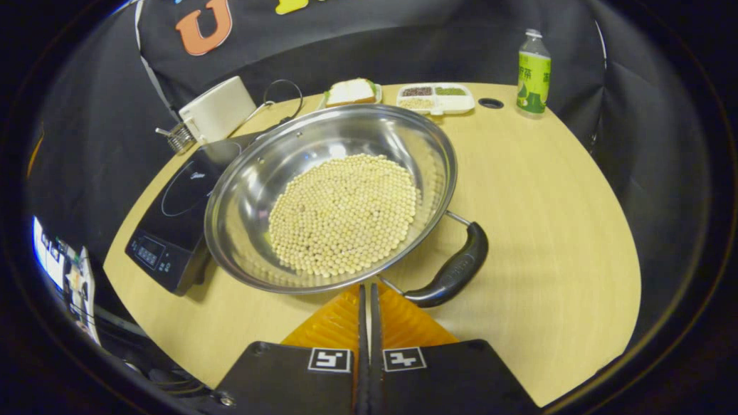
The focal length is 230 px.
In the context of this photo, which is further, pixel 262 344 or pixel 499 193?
pixel 499 193

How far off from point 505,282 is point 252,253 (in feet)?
0.815

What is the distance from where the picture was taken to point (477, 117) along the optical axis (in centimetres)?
36.2

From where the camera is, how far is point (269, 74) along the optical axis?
617 mm

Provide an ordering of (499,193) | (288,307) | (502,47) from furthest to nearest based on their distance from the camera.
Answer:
1. (502,47)
2. (499,193)
3. (288,307)

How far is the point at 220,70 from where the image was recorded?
577mm

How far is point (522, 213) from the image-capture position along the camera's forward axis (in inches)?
8.50

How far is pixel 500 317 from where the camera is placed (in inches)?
6.08

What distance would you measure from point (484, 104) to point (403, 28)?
1.240ft

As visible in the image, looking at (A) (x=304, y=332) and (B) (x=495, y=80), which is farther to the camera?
(B) (x=495, y=80)

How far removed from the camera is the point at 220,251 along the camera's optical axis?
0.578ft

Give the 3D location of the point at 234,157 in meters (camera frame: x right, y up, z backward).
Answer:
(-0.237, 0.097, -0.344)

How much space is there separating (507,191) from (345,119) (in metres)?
0.232

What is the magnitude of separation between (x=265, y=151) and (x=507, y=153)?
345 millimetres

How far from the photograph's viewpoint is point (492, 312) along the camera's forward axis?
0.526 feet

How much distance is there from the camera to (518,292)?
0.540 feet

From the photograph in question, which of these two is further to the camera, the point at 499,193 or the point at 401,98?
the point at 401,98

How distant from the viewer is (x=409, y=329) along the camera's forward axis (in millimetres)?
93

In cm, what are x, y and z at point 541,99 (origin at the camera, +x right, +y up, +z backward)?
(32.2, 22.0, -28.5)

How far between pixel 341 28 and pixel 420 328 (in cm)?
78.0

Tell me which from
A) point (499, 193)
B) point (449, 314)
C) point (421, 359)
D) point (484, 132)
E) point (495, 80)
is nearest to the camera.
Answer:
point (421, 359)

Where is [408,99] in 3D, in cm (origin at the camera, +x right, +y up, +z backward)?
(8.6, 25.9, -43.1)

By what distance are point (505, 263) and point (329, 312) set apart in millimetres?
171
